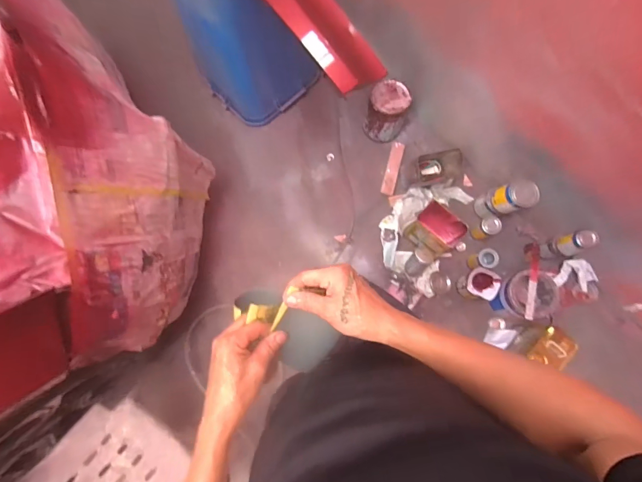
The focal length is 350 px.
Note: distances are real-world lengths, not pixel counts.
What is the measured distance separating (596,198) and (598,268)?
0.317m

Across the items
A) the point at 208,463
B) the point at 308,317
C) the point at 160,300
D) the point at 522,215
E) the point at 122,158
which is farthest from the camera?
the point at 522,215

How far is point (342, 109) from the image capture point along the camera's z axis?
1507 mm

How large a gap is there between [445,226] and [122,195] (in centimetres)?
106.5

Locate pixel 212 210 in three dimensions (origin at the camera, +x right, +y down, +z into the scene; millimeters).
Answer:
(-435, -123, 1412)

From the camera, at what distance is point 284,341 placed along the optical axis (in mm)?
477

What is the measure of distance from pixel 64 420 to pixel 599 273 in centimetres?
187.1

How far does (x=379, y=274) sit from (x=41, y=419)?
111.8cm

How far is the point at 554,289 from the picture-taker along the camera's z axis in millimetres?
1221

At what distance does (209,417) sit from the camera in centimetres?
40.4

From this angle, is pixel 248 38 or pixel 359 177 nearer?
pixel 248 38

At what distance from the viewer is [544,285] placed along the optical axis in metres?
1.252

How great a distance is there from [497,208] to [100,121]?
4.175 feet

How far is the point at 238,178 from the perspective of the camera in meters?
1.438

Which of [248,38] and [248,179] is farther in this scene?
[248,179]

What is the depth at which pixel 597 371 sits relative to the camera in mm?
1404

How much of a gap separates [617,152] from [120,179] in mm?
1306

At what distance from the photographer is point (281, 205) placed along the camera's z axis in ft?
4.745

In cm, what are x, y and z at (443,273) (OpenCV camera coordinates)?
(49.1, 13.1, 141.9)

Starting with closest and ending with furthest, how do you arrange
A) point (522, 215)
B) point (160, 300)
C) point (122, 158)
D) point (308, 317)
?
point (308, 317) < point (122, 158) < point (160, 300) < point (522, 215)

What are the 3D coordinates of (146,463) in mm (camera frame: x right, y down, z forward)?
(-472, 602, 956)

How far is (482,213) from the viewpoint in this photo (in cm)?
143.2

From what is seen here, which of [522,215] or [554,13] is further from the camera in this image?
[522,215]
